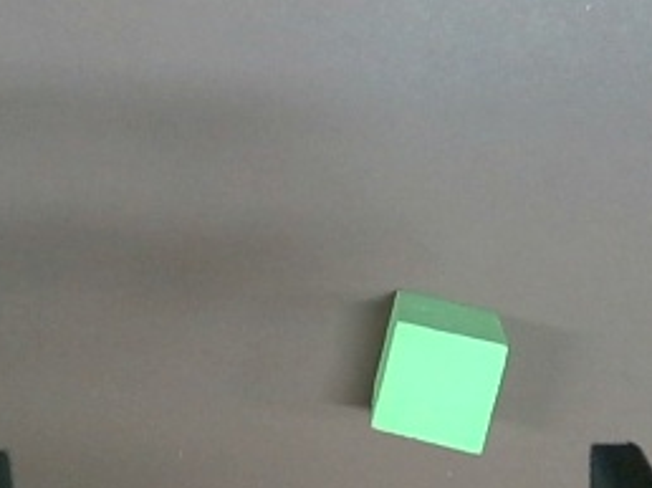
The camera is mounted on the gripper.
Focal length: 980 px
Q1. Width across the green cube @ [440, 375], please.
A1. 2.4 inches

Q2. Give me the range from the camera to the green cube @ [440, 375].
A2. 19.9 inches

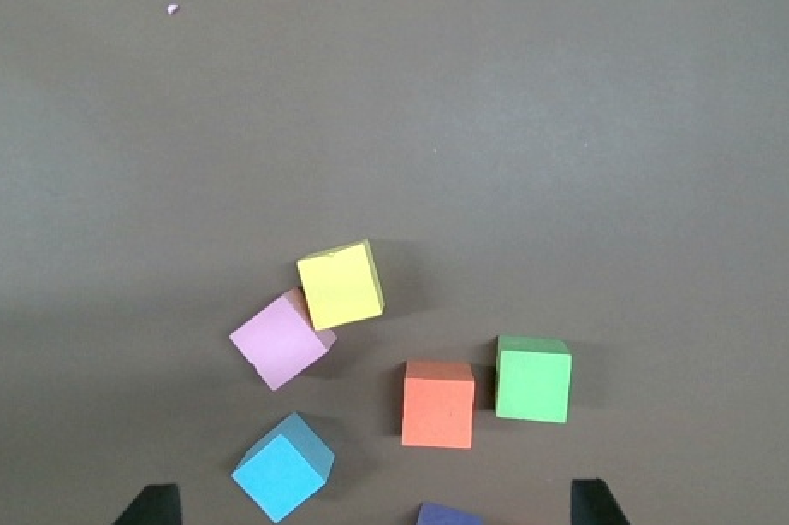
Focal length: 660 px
Q3. Width across the orange block @ [438, 390], please.
A3. 2.3 inches

Q4. Give me the range from the camera to the green cube @ [533, 365].
A4. 22.2 inches

